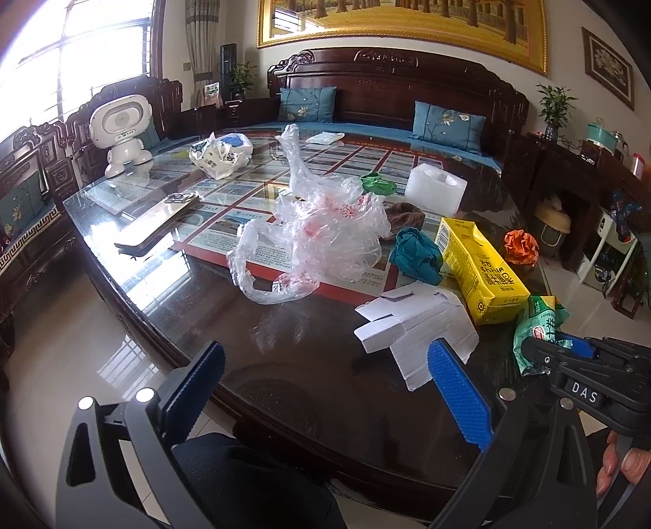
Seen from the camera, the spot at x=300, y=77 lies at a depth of 1.650 meters.
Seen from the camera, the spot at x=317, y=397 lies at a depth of 0.149 meters.
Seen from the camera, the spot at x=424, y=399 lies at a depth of 0.146 meters.
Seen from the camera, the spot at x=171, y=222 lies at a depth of 0.314 meters.
